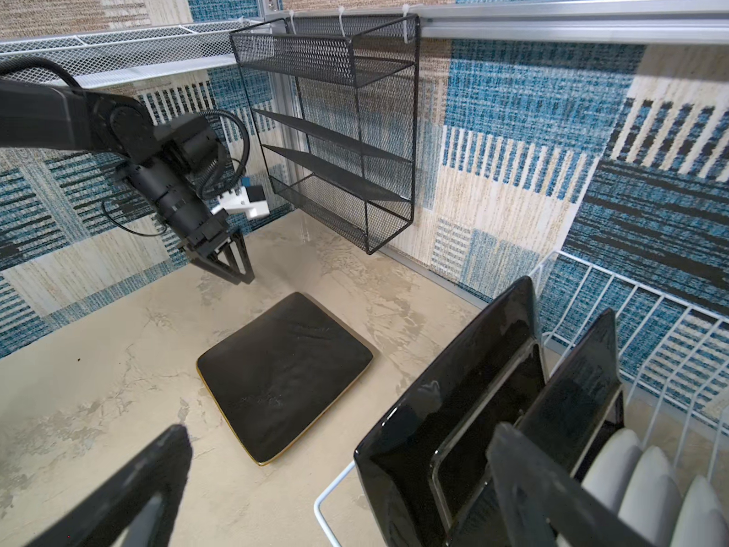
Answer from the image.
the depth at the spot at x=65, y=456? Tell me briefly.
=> Relative to the camera, the spot at x=65, y=456 sits at a depth of 15.0 in.
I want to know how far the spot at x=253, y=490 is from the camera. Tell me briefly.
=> From where the picture was taken, the spot at x=253, y=490 is about 14.1 in away.
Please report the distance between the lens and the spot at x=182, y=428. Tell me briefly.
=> In this image, the depth of the spot at x=182, y=428 is roughly 3.6 in.
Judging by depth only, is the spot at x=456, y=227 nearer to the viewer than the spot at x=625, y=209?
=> no
